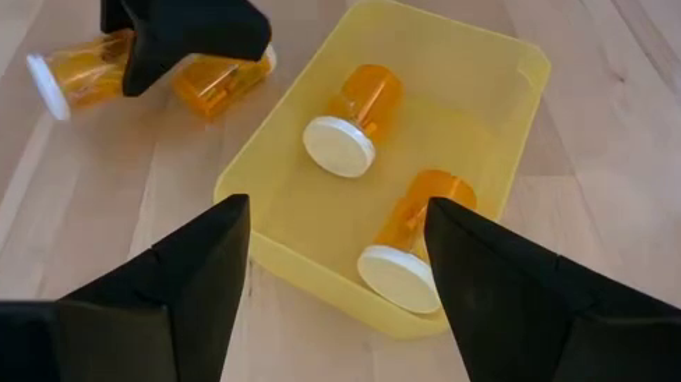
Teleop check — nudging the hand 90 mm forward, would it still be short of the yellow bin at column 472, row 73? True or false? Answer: True
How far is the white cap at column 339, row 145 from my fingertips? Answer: 168 mm
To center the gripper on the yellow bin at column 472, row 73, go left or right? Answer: Right
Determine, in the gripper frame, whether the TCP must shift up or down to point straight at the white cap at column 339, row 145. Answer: Down
